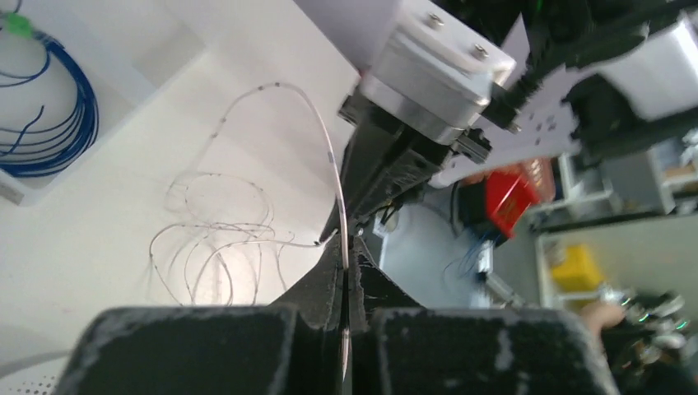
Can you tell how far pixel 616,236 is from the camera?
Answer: I'd say 3313 mm.
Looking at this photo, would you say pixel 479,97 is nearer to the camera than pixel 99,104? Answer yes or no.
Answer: yes
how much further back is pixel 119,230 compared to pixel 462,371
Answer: Around 315 mm deeper.
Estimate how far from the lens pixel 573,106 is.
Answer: 419 mm or so.
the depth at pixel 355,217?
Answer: Approximately 238 mm.
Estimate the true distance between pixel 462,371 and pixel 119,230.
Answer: 394 mm or so.
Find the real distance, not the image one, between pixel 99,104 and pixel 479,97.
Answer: That's roughly 385 mm.
